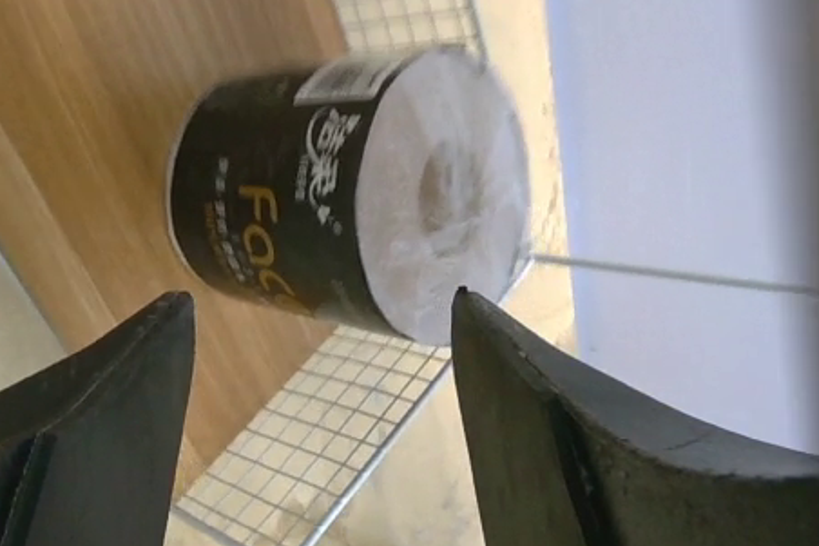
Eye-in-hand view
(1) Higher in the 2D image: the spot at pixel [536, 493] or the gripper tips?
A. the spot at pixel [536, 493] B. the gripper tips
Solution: B.
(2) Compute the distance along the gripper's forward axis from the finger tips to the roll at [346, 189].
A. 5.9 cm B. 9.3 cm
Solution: A.
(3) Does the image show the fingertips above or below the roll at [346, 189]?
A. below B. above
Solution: A.
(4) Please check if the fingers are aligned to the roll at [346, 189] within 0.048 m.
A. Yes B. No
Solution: A.
